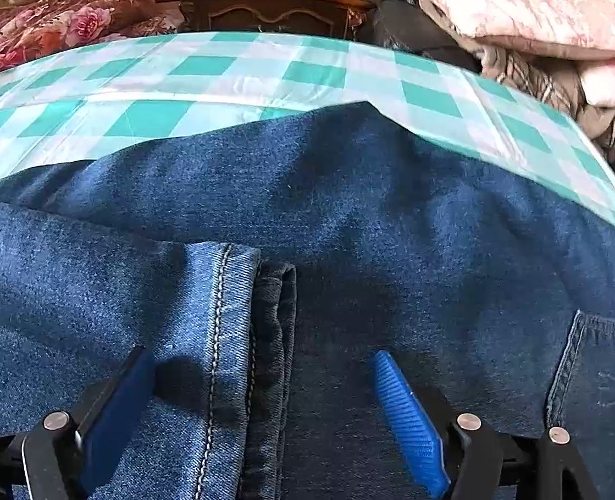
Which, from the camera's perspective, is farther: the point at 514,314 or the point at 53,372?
the point at 514,314

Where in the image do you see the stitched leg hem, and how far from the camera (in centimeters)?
[227, 341], 10.2 centimeters

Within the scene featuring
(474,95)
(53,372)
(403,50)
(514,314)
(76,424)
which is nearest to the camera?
(76,424)

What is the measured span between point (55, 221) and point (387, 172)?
0.530 feet

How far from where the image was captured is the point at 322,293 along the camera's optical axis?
0.422 ft

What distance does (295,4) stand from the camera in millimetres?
779

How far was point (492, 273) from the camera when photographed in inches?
5.57

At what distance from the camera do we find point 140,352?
9.2cm

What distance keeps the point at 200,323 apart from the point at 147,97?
0.228m

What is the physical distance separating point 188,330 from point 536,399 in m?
0.143

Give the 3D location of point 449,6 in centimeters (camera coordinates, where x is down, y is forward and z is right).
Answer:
(-47.5, 49.9, 29.4)

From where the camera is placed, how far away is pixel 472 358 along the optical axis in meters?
0.119

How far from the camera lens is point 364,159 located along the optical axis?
0.549 ft

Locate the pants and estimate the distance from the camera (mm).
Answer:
(376, 231), 146 mm

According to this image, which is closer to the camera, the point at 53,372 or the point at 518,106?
the point at 53,372

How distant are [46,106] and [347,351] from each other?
0.353 meters

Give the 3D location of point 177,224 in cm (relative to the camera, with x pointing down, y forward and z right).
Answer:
(-1.2, 14.1, -5.7)

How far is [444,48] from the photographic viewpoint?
1.643 feet

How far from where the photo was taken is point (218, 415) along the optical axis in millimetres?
91

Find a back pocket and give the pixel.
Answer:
[612, 396]
